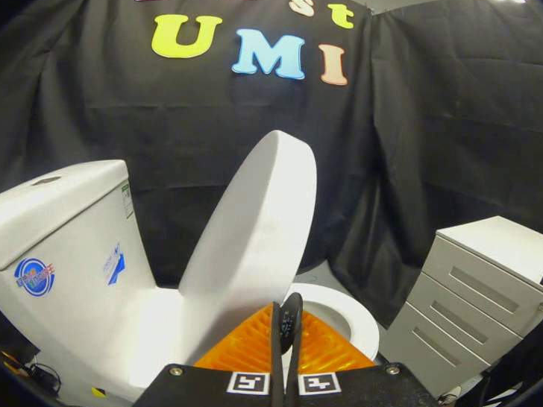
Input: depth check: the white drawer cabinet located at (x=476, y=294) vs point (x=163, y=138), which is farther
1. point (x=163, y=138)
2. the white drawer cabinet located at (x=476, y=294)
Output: 1
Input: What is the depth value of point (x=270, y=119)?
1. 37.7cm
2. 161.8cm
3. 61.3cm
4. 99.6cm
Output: 4
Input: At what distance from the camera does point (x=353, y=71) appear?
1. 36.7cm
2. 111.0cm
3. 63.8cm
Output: 2
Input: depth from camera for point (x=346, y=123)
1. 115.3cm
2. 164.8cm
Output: 1
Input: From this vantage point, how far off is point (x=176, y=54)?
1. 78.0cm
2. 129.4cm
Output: 1
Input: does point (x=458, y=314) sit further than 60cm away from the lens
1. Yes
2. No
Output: 2
